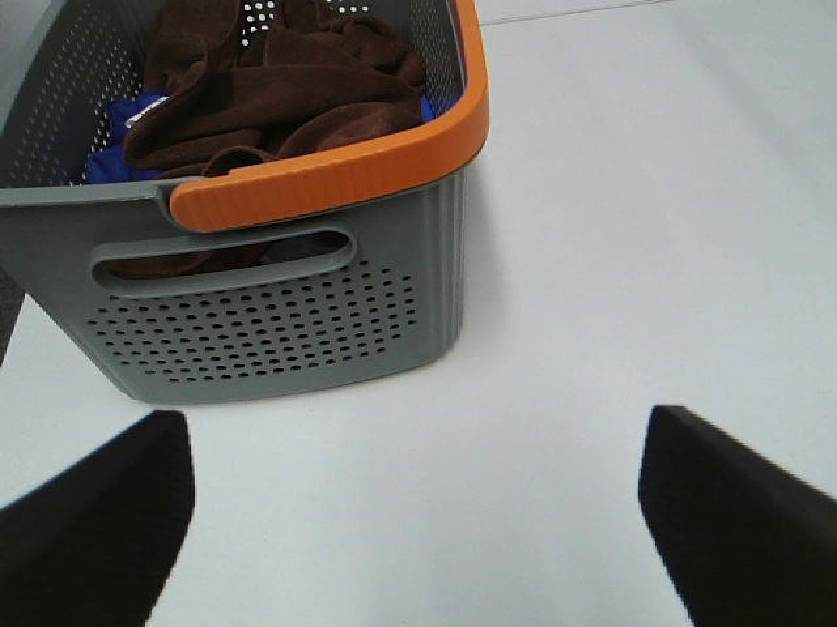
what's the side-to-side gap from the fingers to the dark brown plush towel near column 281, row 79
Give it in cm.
left: 8.4

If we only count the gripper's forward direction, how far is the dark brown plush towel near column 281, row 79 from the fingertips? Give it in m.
0.350

